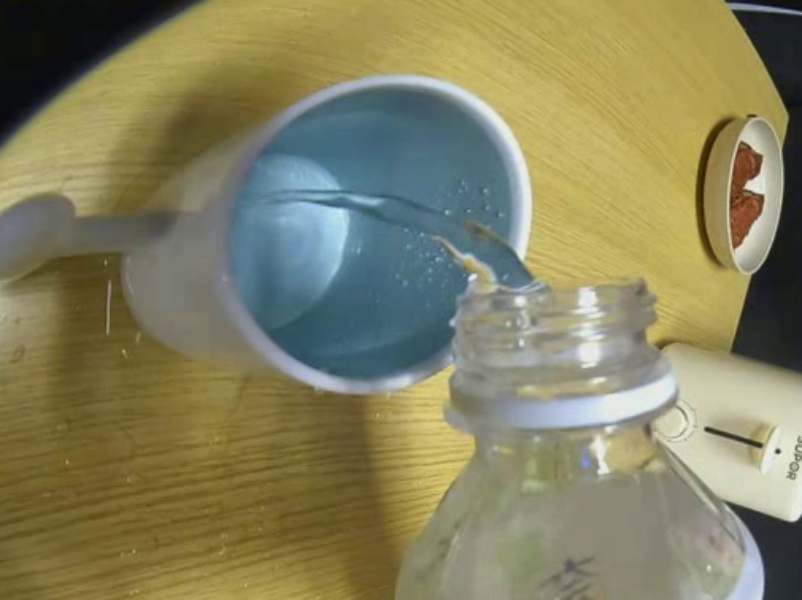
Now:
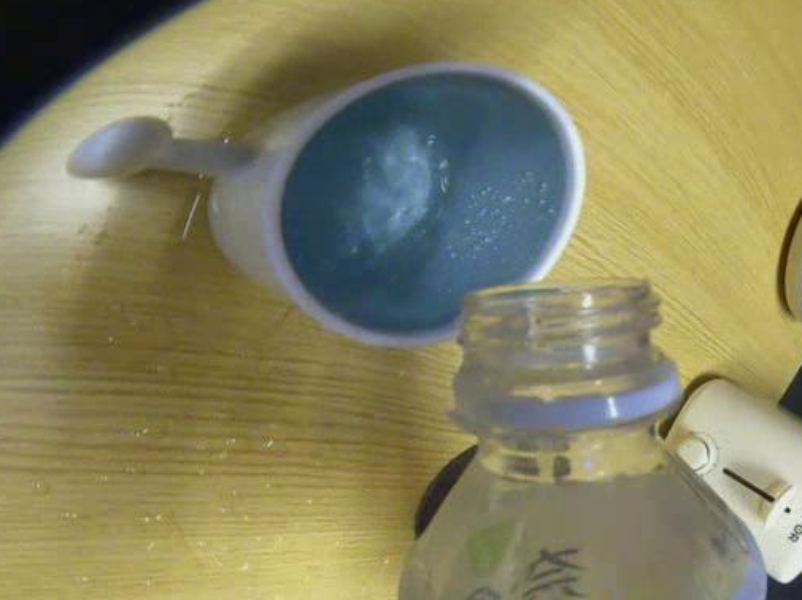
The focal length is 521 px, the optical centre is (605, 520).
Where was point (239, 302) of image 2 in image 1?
[188, 386]
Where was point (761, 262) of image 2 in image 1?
[681, 223]
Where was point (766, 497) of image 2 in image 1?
[754, 444]
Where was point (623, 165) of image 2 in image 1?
[527, 156]
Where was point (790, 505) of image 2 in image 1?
[778, 446]
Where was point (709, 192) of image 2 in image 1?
[613, 164]
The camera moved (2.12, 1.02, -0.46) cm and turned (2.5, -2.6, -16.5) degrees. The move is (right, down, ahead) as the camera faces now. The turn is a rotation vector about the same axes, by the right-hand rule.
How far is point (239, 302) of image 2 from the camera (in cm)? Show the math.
Same point in image 1: (188, 386)
Lens distortion: too large to triangulate
Estimated depth ≈ 14.1 cm
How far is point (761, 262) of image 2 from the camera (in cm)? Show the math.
Same point in image 1: (681, 223)
Lens distortion: too large to triangulate
Estimated depth ≈ 37.8 cm
